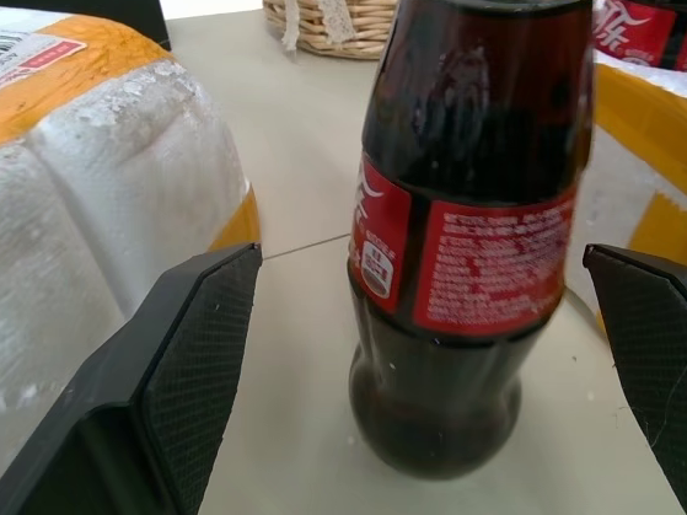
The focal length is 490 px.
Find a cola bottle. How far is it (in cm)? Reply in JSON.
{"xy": [476, 130], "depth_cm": 8.5}
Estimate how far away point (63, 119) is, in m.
0.127
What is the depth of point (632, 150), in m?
0.154
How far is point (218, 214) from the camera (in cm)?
19.2
